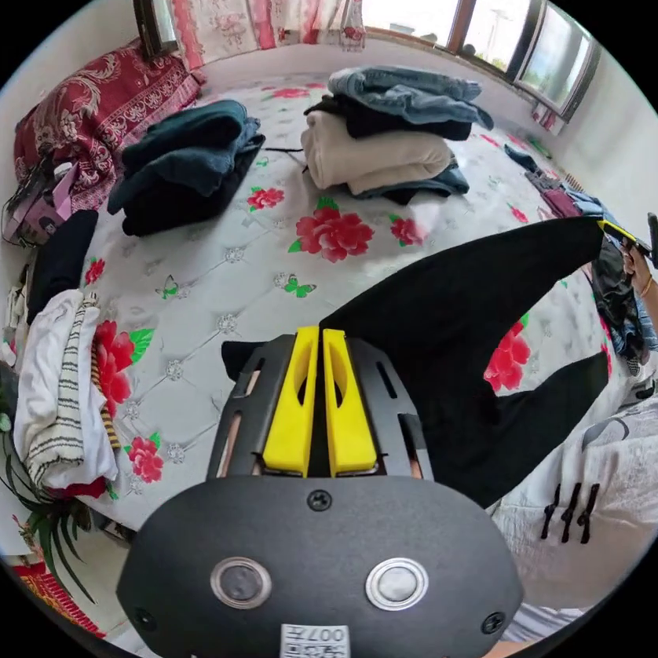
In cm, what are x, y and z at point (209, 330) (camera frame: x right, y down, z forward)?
(-18.2, 0.2, 30.8)

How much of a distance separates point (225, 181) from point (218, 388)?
1.165ft

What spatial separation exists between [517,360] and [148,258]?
29.01 inches

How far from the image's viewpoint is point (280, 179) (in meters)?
0.42

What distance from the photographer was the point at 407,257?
14.55 inches

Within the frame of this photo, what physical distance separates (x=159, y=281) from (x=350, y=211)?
1.270ft

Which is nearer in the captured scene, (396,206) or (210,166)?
(210,166)

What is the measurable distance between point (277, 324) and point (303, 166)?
40.2 centimetres

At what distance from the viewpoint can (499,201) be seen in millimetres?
471

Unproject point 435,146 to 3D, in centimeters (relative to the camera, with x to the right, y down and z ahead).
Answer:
(19.5, -33.0, 29.2)

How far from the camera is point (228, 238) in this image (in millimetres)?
364

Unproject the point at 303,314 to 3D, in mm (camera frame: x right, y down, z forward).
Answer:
(-38, -22, 325)

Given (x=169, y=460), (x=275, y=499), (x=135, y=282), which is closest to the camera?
(x=275, y=499)

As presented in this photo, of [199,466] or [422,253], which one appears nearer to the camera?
[199,466]

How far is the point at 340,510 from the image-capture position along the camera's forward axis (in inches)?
1.73

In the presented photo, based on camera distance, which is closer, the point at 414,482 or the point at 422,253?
the point at 414,482

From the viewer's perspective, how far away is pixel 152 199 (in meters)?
0.28

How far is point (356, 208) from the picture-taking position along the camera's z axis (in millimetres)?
401

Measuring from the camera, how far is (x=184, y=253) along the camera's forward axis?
350 mm

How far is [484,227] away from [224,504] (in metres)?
0.62

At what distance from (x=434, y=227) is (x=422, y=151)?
0.509 feet

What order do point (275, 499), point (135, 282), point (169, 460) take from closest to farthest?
point (275, 499) → point (169, 460) → point (135, 282)

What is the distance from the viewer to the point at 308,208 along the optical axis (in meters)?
0.40
